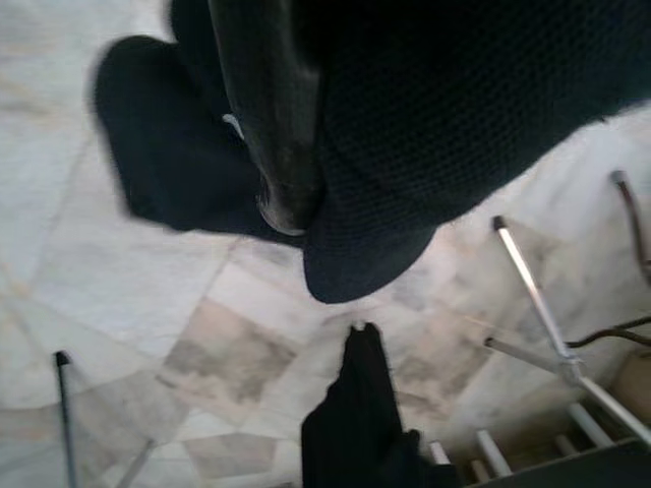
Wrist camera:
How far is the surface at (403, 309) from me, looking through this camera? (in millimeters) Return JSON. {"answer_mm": 1033}
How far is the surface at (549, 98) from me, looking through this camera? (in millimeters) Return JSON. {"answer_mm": 63}
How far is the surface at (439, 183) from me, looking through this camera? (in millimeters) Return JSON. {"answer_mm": 70}
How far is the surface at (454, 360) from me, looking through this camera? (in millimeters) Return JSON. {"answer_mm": 1210}
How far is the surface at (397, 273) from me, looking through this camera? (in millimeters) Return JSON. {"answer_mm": 108}
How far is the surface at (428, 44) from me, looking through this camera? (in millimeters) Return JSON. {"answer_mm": 64}
